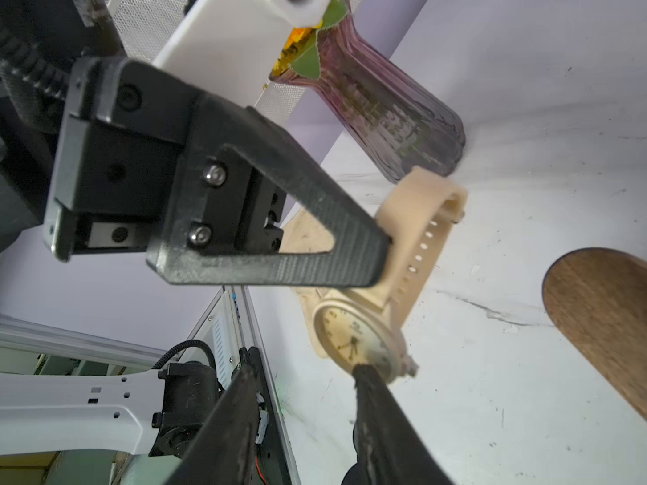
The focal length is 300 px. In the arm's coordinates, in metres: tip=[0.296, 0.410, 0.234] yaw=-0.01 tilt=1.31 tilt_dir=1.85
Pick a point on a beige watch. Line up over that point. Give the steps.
Beige watch: pixel (352, 342)
Spot straight below the gripper: (538, 444)
Gap right in the picture ≈ 0.016 m, after correcting for the viewing angle (in raw pixels, the point is left of the landing spot)
Gap up in the picture ≈ 0.008 m
Picture right, in the arm's axes = (cos(yaw), sin(yaw)) = (cos(-0.01), sin(-0.01)) = (1.000, -0.010)
Picture up, in the arm's axes = (-sin(yaw), cos(yaw)) = (0.010, 1.000)
Move = gap right * picture right + gap up * picture up = 0.016 * (1.000, -0.010) + 0.008 * (0.010, 1.000) = (0.016, 0.008) m
New position = tip + move = (0.296, 0.410) + (0.016, 0.008) = (0.312, 0.418) m
Distance to move = sqrt(0.016^2 + 0.008^2) = 0.018 m
Already lined up (within 0.02 m)? 0.018 < 0.02, so yes
